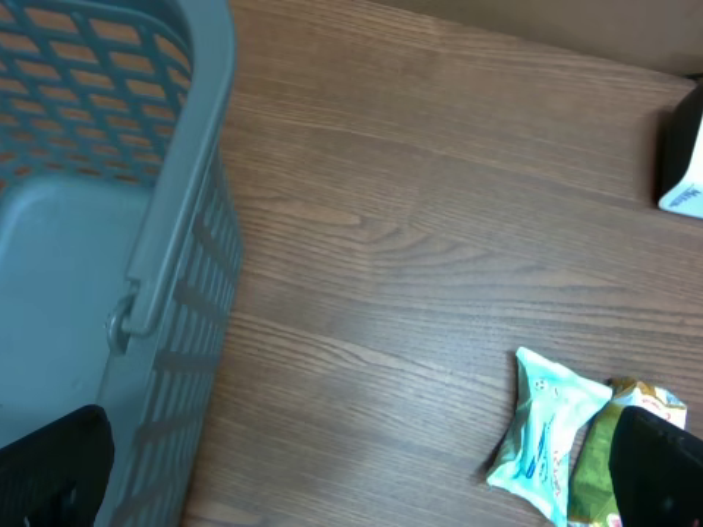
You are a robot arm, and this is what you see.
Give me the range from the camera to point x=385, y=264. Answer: ~463 millimeters
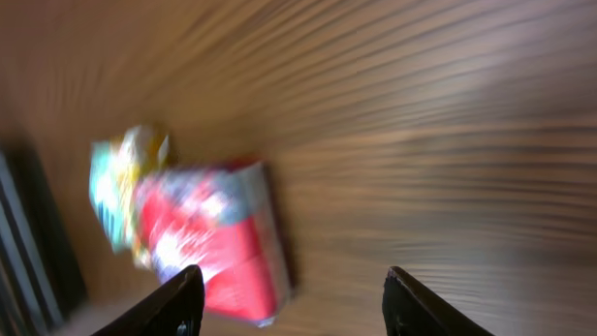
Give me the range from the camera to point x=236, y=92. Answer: ~260 millimeters
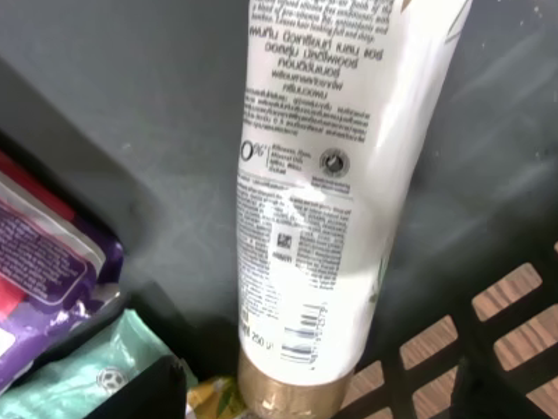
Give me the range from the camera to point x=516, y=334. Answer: ~147 millimeters
